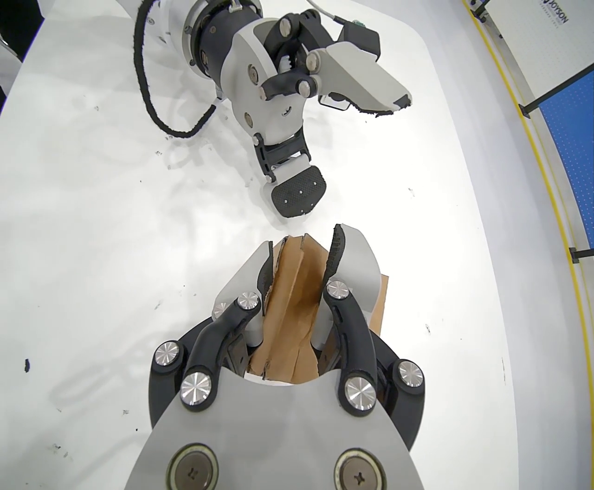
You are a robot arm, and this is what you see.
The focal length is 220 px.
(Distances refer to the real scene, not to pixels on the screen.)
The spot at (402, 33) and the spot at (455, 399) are 598 millimeters apart.
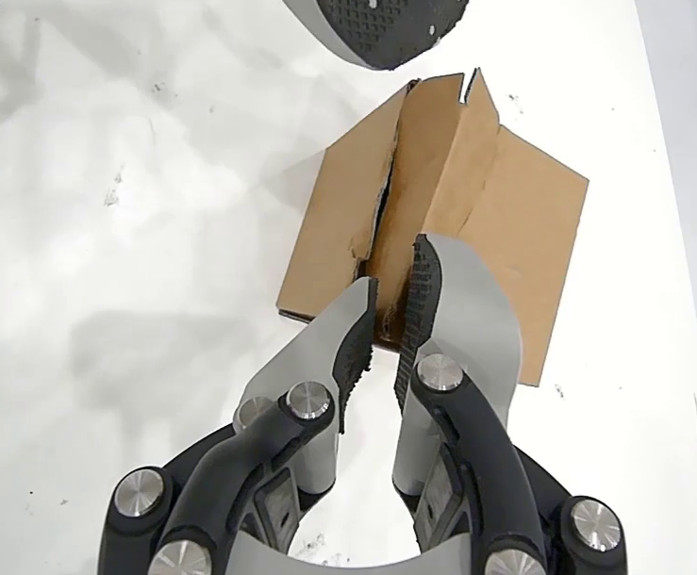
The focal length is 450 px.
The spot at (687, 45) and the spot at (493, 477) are 1868 millimeters apart.
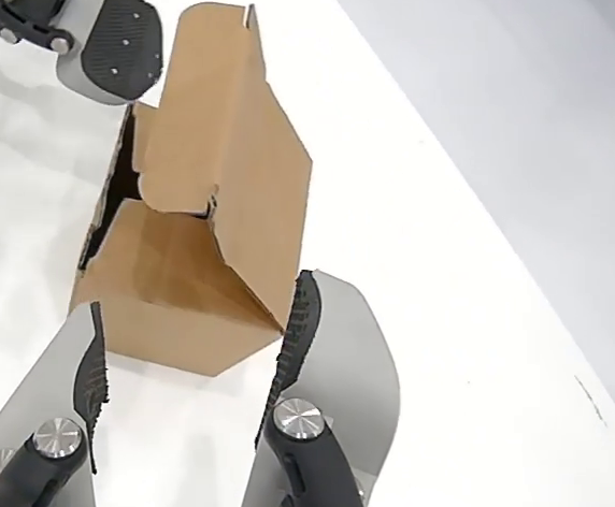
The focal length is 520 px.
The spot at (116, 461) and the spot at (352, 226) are 198 millimeters apart.
